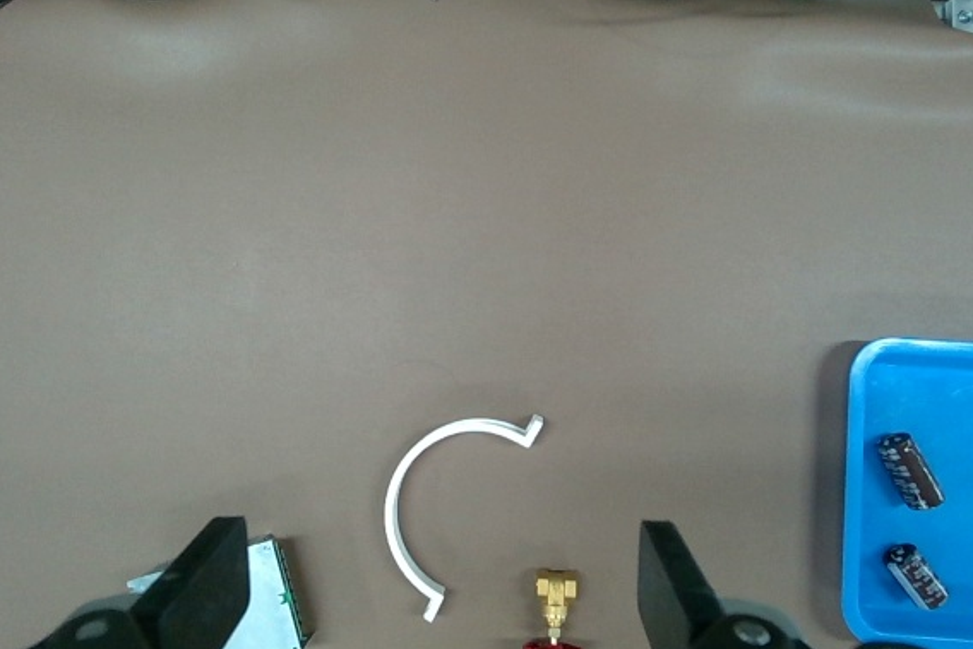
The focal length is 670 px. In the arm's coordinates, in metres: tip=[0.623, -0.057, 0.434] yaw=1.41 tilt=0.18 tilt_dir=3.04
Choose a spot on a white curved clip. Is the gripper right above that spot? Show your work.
White curved clip: at (473, 425)
Going straight down, the gripper lands at: (481, 423)
Error right in the picture ≈ -0.006 m
Error up in the picture ≈ -0.002 m
Picture right, in the arm's axes = (cos(yaw), sin(yaw)) = (cos(1.41), sin(1.41)) = (0.160, 0.987)
Picture up, in the arm's axes = (-sin(yaw), cos(yaw)) = (-0.987, 0.160)
Move = error right × picture right + error up × picture up = -0.006 × (0.160, 0.987) + (-0.002) × (-0.987, 0.160) = (0.001, -0.006) m
Goal = tip + move = (0.623, -0.057) + (0.001, -0.006) = (0.624, -0.063) m
Length of the move = √(0.001² + (-0.006)²) = 0.006 m
Lined up (within 0.02 m)? 0.006 < 0.02, so yes
